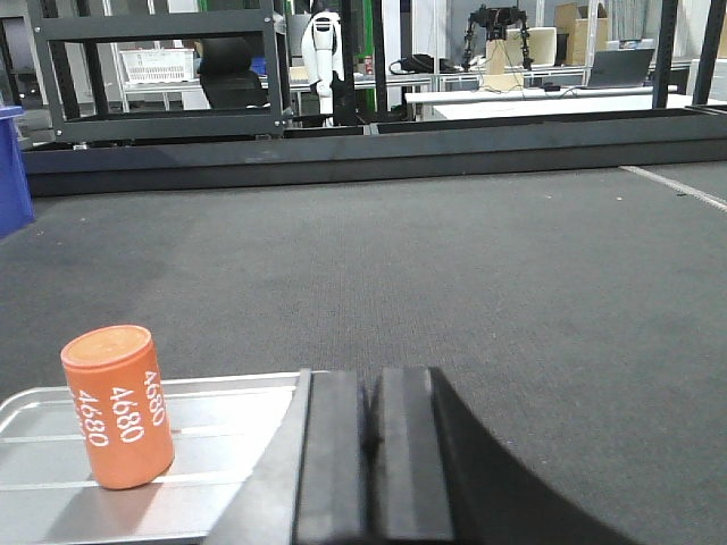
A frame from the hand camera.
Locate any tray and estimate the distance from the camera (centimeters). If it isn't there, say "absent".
(227, 449), 34 cm
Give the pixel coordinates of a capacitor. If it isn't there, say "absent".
(117, 405)
